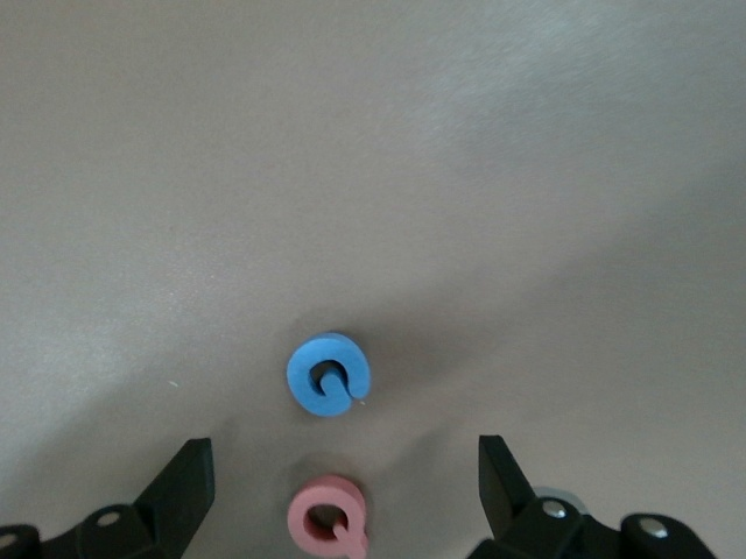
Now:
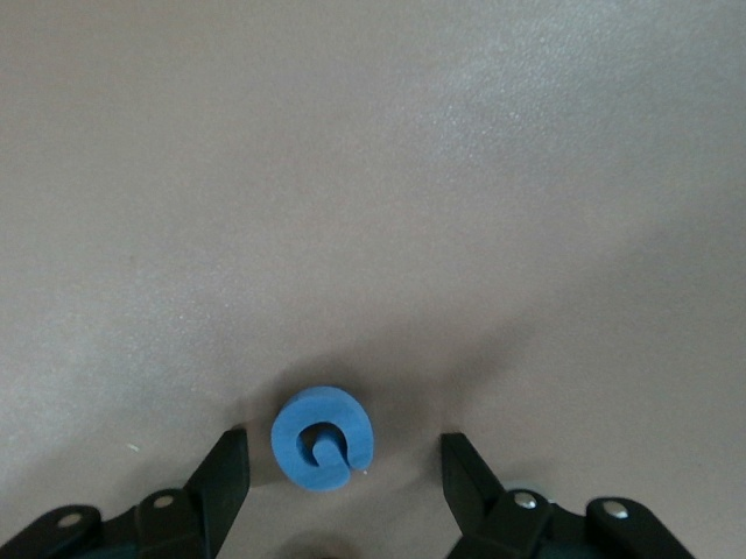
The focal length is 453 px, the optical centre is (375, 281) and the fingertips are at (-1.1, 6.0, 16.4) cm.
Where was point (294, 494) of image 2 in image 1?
[305, 418]
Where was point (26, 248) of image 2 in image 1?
[84, 220]
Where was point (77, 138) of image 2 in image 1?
[126, 129]
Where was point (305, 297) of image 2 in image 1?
[314, 260]
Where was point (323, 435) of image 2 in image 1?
[329, 371]
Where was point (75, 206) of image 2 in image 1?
[124, 186]
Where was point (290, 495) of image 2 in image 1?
[302, 419]
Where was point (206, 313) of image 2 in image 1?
[233, 273]
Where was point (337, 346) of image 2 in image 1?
[341, 301]
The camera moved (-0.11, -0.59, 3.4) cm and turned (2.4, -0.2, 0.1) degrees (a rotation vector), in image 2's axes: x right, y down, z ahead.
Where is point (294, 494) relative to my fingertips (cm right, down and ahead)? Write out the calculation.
Match in image 1: (305, 418)
Lens distortion: small
Corrected for the turn = (305, 418) rotated by (-2.4, 0.2, -0.1) degrees = (306, 439)
Disparity in y = 439 - 494 = -55 px
Pixels from centre = 439 - 281 = 158 px
Depth = (focal length × move down - pixels from centre × move ahead) / disparity = (453 × (-0.59) - 158 × 3.4) / (-55) = (-267.27 - 537.2) / (-55) = -804.47 / (-55) = 14.6 cm
Right of the camera = (x - centre x) × depth / focal length = (294 - 375) × 14.6 / 453 = -2.6 cm
Down from the camera = (y - centre y) × depth / focal length = (494 - 281) × 14.6 / 453 = 6.9 cm
Offset = (right, down, depth) - fingertips = (-2.6, 6.9, 14.6) - (-1.1, 6.0, 16.4) = (-1.5, 0.9, -1.8) cm
Between the fingers? yes
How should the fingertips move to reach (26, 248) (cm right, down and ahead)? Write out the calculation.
Match in image 1: (84, 220)
Lens distortion: small
Corrected for the turn = (84, 220) rotated by (-2.4, 0.2, -0.1) degrees = (88, 240)
Disparity in x = 88 - 26 = 62 px
Pixels from centre = 88 - 375 = -287 px
Depth = (focal length × move right - pixels from centre × move ahead) / disparity = (453 × (-0.11) - (-287) × 3.4) / 62 = (-49.83 - (-975.8)) / 62 = 925.97 / 62 = 14.9 cm
Right of the camera ≈ -11.7 cm
Down from the camera ≈ -1.1 cm
Offset = (right, down, depth) - fingertips = (-11.7, -1.1, 14.9) - (-1.1, 6.0, 16.4) = (-10.6, -7.1, -1.5) cm
Between the fingers? no
